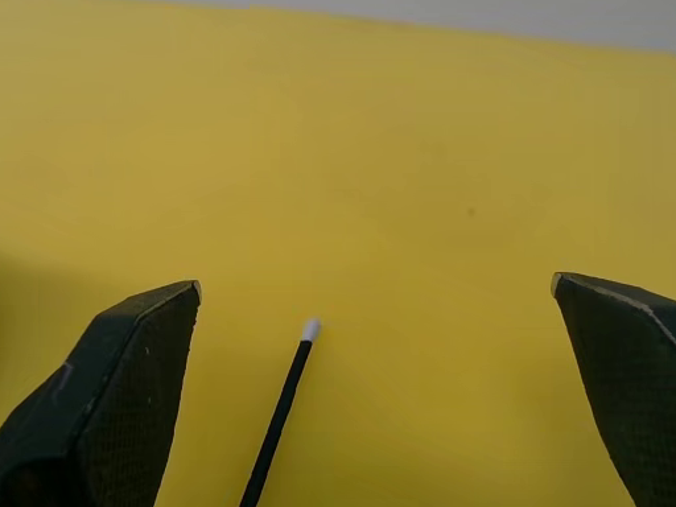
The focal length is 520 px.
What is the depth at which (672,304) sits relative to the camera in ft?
0.254

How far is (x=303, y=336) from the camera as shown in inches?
5.06

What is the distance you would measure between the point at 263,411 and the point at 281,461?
0.039ft

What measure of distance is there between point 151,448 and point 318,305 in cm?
6.4

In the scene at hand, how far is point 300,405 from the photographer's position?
116mm

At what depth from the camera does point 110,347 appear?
6.9cm

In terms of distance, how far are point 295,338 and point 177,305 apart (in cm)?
4.3

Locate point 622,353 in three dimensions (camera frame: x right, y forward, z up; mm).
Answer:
(43, 79, -15)

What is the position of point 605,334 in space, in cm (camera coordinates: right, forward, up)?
(4.4, 8.5, -1.3)

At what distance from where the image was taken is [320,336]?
129 mm

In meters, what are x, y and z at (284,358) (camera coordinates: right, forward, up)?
(-0.013, 0.124, -0.025)

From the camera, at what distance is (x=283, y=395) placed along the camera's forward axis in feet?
0.384

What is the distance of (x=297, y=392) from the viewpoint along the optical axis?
0.388 feet

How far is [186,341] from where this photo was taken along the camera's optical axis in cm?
9.6

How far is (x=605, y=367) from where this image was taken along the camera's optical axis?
84 mm
